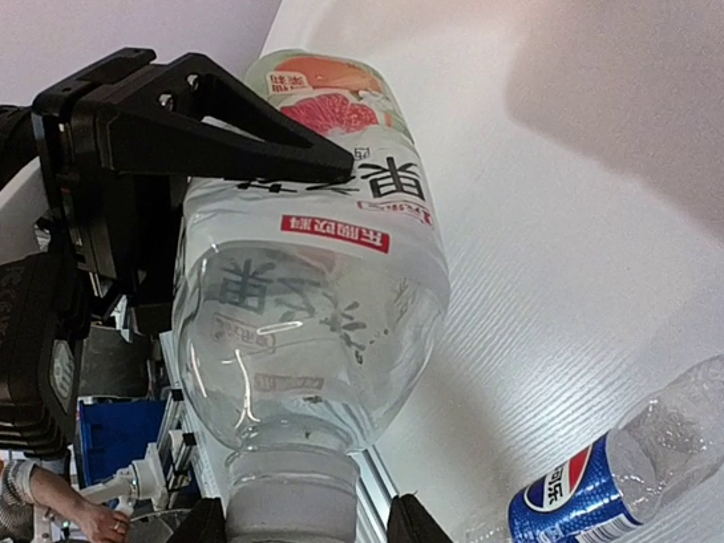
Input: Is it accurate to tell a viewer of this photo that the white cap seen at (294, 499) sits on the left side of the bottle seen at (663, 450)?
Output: Yes
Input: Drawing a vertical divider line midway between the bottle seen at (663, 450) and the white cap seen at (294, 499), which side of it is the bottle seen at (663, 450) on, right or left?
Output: Right
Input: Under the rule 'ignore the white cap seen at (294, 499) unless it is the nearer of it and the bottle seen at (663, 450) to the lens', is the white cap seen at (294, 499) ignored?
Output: No
